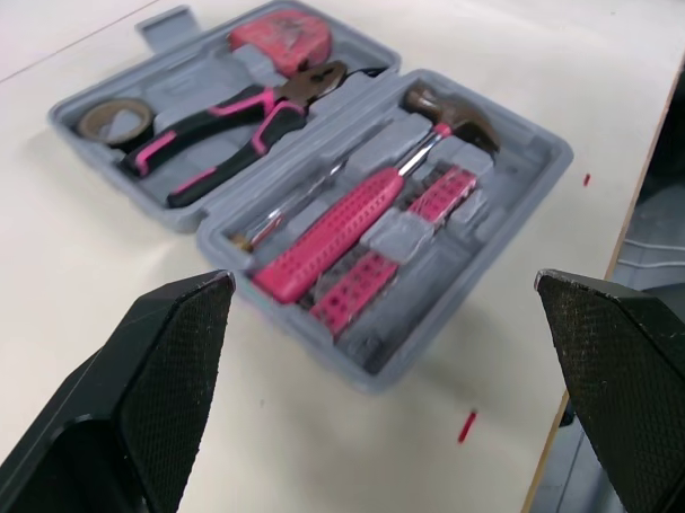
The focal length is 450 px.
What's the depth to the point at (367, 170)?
25.2cm.
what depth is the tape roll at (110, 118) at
26.4cm.
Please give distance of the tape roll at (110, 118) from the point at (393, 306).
20.1cm.
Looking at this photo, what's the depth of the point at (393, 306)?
21.1cm.
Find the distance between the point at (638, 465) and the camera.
6.9cm.
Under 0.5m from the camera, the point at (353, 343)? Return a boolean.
True
